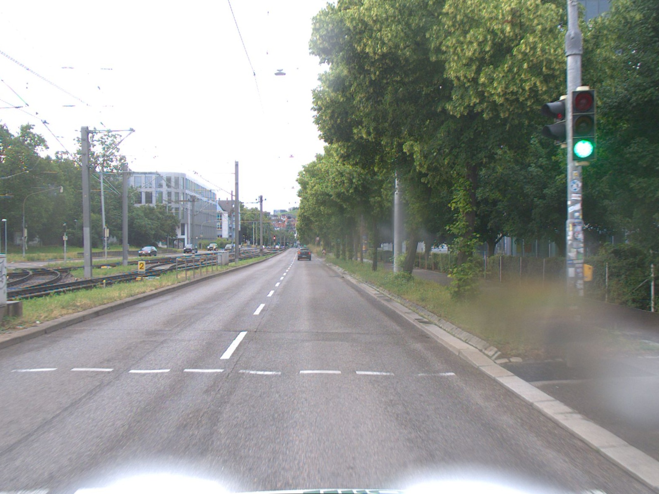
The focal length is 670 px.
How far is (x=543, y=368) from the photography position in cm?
827

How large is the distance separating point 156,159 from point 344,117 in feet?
62.3

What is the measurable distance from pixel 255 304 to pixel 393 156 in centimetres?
1411

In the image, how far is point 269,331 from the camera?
12.1 m

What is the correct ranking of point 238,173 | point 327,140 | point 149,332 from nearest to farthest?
point 149,332, point 327,140, point 238,173

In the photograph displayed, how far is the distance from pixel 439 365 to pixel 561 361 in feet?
5.09

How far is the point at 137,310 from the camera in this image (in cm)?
1563

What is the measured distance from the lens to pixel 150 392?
6968 mm

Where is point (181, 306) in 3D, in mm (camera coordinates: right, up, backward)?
(-3820, -1450, -17113)

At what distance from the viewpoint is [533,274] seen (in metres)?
25.3

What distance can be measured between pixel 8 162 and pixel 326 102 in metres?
72.4

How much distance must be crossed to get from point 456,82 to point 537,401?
26.7 feet

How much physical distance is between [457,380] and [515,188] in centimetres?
2206

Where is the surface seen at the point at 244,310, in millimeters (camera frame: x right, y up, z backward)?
(-2005, -1433, -15750)

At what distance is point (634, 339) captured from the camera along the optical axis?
10.4 m

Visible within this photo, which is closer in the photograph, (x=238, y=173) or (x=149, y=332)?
(x=149, y=332)

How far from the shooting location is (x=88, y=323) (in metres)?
12.8

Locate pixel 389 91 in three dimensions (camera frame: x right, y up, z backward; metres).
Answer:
(1.54, 3.84, -17.19)

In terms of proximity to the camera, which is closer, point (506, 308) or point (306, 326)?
point (306, 326)

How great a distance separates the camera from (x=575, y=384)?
724 cm

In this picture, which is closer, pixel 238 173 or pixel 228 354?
pixel 228 354

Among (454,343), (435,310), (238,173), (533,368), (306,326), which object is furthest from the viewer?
(238,173)

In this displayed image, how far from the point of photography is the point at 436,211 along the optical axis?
37.3 metres
